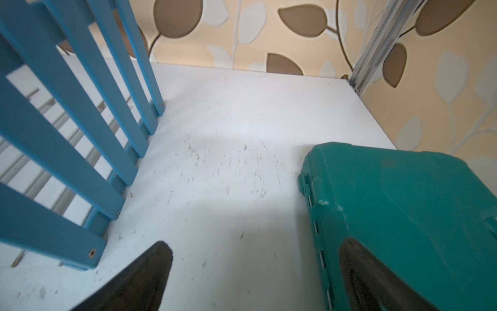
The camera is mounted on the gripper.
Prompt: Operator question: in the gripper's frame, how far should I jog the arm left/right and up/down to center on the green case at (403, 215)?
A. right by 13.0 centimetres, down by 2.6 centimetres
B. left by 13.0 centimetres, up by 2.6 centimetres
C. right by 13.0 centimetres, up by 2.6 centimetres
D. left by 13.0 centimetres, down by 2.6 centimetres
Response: A.

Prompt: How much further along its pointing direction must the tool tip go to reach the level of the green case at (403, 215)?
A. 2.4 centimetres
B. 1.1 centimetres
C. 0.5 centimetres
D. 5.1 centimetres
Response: D.

